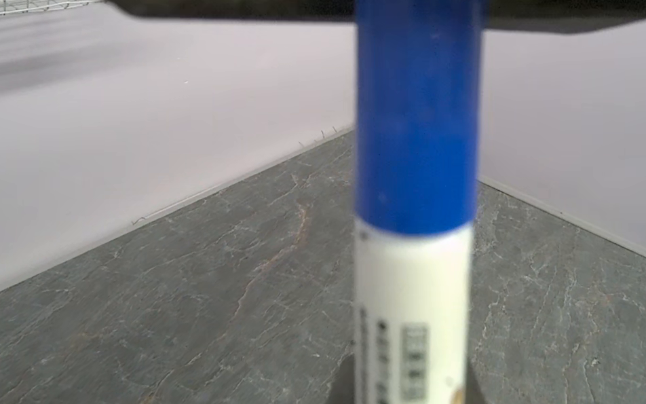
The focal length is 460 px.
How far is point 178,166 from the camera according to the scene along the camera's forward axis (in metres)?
0.625

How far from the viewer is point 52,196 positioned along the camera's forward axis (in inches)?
21.39

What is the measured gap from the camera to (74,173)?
54.8cm

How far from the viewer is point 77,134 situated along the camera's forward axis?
0.535m

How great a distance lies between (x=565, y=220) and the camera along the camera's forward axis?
568 millimetres

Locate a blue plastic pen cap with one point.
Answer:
(415, 102)

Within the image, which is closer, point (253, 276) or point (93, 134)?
point (253, 276)

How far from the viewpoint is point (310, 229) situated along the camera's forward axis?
0.572 meters

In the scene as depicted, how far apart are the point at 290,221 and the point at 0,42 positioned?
330 millimetres

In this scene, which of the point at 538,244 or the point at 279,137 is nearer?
the point at 538,244

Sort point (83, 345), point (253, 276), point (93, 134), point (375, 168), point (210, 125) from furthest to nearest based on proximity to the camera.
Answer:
point (210, 125) > point (93, 134) > point (253, 276) > point (83, 345) > point (375, 168)

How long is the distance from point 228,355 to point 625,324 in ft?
1.234

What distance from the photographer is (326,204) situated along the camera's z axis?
612mm

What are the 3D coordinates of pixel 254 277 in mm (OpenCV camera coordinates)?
(-65, 68, 512)

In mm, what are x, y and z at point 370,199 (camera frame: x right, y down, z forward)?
(5, 0, 47)

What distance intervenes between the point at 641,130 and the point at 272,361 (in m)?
0.488

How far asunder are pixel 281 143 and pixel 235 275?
263 millimetres

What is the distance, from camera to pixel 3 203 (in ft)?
1.693
